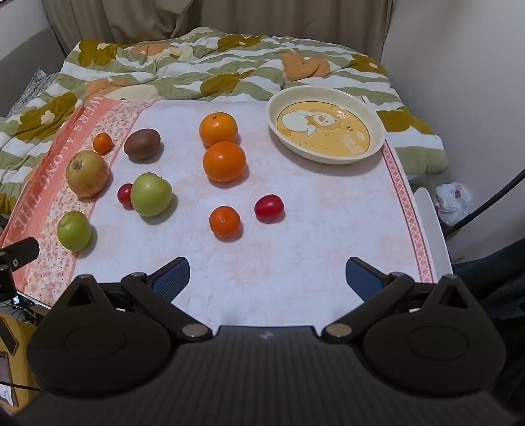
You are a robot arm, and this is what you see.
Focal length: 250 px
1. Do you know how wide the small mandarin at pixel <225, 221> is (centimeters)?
3.6 centimeters
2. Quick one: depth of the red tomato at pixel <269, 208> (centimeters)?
28.8 centimeters
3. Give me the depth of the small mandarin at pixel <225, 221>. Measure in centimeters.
27.0 centimeters
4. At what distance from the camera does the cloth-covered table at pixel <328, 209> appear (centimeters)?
31.4 centimeters
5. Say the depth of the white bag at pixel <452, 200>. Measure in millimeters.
660 millimeters
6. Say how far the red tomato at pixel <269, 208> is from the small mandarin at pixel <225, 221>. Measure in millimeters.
54 millimeters
